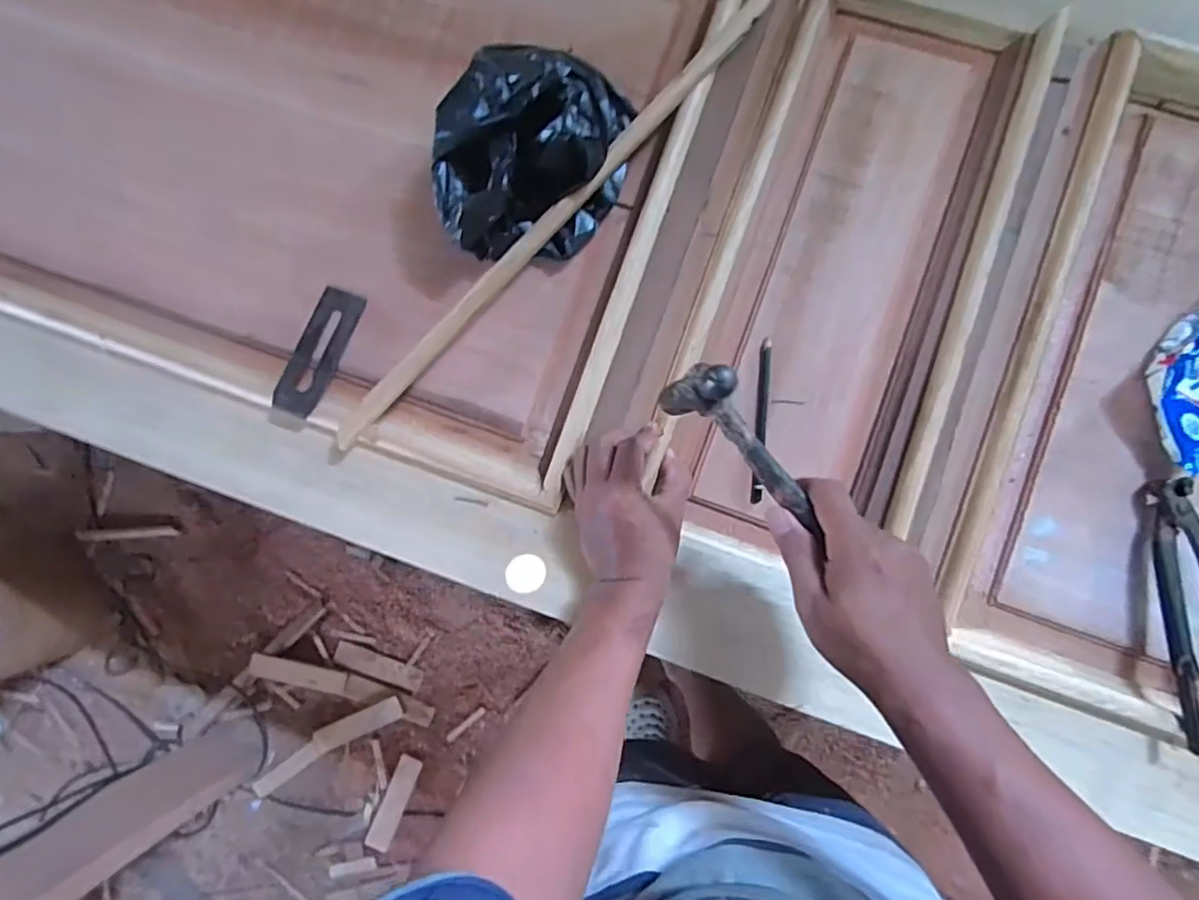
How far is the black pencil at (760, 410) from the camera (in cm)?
56.6
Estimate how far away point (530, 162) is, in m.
0.491
